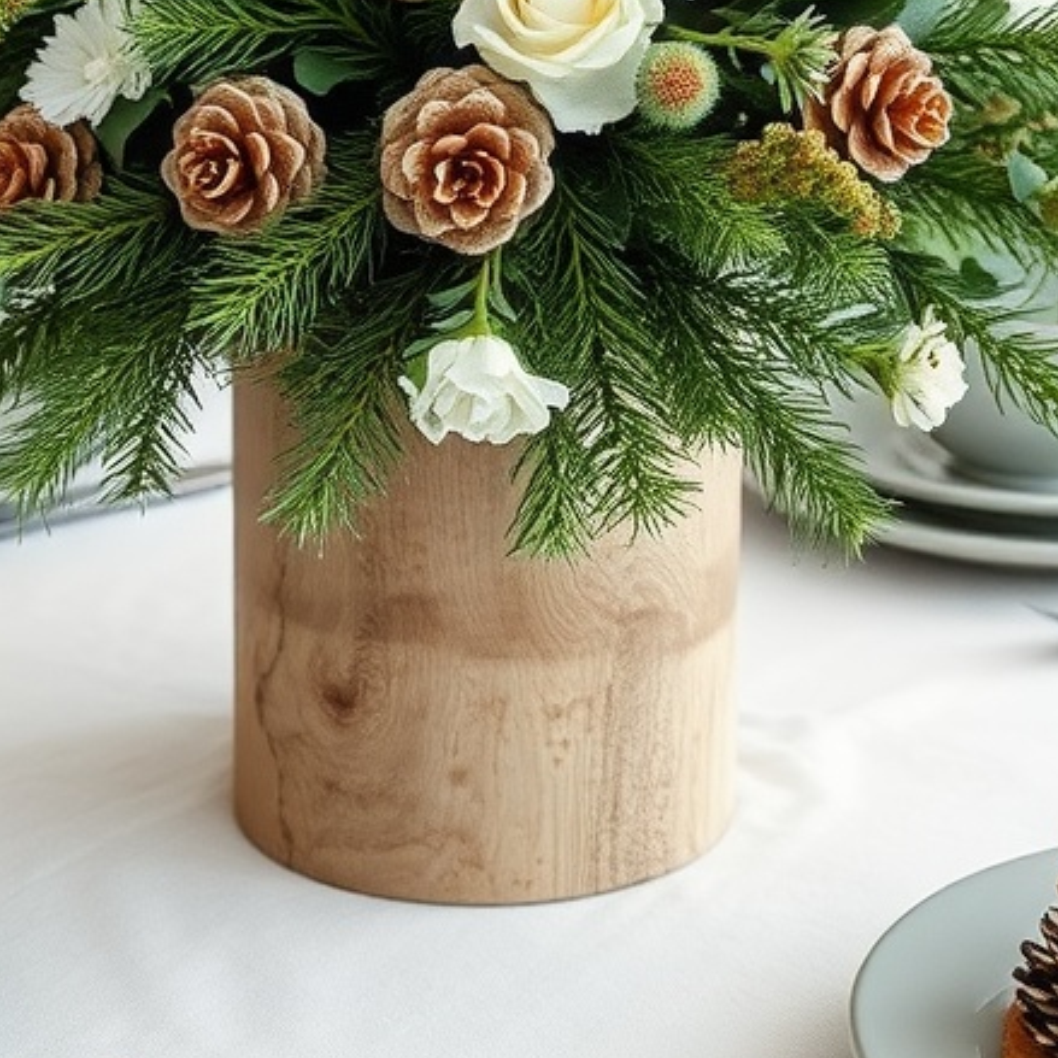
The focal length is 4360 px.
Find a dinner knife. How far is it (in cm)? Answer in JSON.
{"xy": [46, 521], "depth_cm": 143.2}
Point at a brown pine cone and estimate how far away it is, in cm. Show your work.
Pixel: (466, 157)
Edges: (449, 244), (483, 68)
Apparent size = √((483 − 449)² + (244 − 68)²) = 179 px
Actual size ≈ 4.5 cm
Depth = focal length × actual size ÷ apparent size = 4360 × 4.5 ÷ 179 = 109.6 cm
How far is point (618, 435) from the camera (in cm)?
110.3
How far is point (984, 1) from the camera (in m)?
1.186
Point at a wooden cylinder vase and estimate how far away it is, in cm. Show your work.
Pixel: (478, 685)
Edges: (239, 630), (729, 743)
Apparent size = √((729 − 239)² + (743 − 630)²) = 503 px
Actual size ≈ 13.6 cm
Depth = focal length × actual size ÷ apparent size = 4360 × 13.6 ÷ 503 = 117.9 cm
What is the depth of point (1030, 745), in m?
1.282
